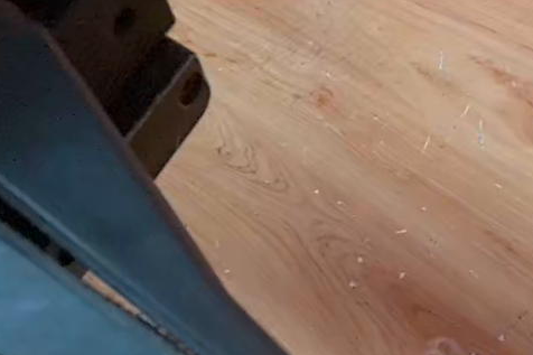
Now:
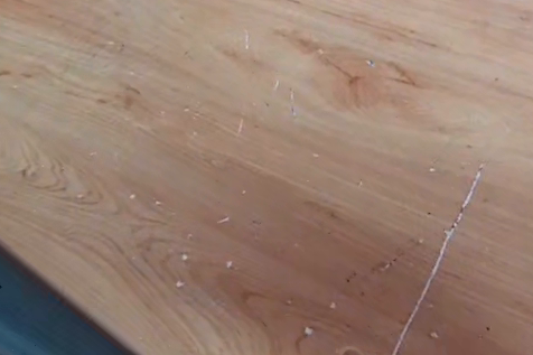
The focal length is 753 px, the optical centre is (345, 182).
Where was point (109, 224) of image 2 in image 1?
[292, 213]
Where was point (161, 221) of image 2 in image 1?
[342, 220]
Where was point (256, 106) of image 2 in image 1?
[444, 127]
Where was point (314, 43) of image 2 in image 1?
[508, 74]
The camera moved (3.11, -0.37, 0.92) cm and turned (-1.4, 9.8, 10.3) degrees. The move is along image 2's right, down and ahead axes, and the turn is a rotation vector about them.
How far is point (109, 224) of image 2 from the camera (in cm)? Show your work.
Match in image 1: (292, 213)
Lens distortion: small
Corrected for the turn = (292, 213) rotated by (1.4, -9.8, -10.3) degrees = (165, 216)
Shift in x = 165 - 109 = 56 px
Pixels from centre = 165 - 345 = -180 px
Depth = (focal length * move right - pixels from centre * move ahead) / shift = (753 * 3.11 - (-180) * 0.92) / 56 = (2341.83 - (-165.6)) / 56 = 2507.43 / 56 = 44.8 cm
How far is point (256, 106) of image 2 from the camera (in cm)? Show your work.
Match in image 1: (444, 127)
Lens distortion: small
Corrected for the turn = (444, 127) rotated by (1.4, -9.8, -10.3) degrees = (302, 104)
Shift in x = 302 - 256 = 46 px
Pixels from centre = 302 - 345 = -43 px
Depth = (focal length * move right - pixels from centre * move ahead) / shift = (753 * 3.11 - (-43) * 0.92) / 46 = (2341.83 - (-39.56)) / 46 = 2381.39 / 46 = 51.8 cm
